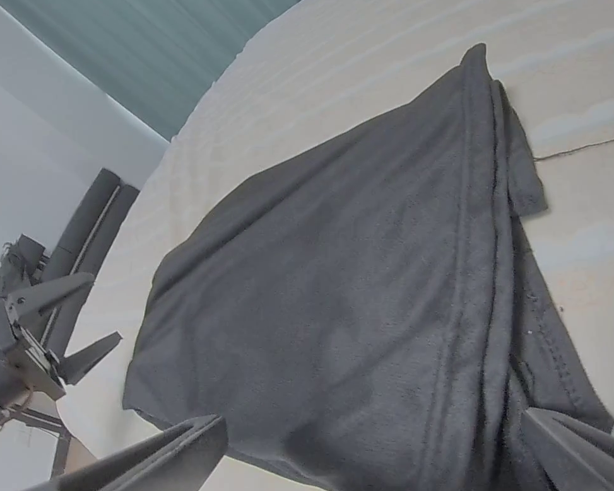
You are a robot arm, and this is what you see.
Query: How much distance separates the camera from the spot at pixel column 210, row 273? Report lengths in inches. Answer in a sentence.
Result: The distance between the camera and the spot at pixel column 210, row 273 comes out to 9.8 inches.
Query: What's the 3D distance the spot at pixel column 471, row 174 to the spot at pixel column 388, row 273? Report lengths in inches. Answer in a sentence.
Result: The actual distance between the spot at pixel column 471, row 174 and the spot at pixel column 388, row 273 is close to 2.3 inches.
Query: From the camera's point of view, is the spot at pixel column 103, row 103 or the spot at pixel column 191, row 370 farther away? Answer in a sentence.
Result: Comparing how far the spot at pixel column 191, row 370 and the spot at pixel column 103, row 103 are from the camera, the farther is the spot at pixel column 103, row 103.
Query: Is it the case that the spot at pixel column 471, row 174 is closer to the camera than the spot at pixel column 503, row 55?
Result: yep
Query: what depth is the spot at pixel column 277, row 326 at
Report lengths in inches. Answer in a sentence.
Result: The distance between the lens and the spot at pixel column 277, row 326 is 6.6 inches.
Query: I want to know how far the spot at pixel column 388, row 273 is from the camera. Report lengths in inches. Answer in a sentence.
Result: Relative to the camera, the spot at pixel column 388, row 273 sits at a depth of 5.3 inches.
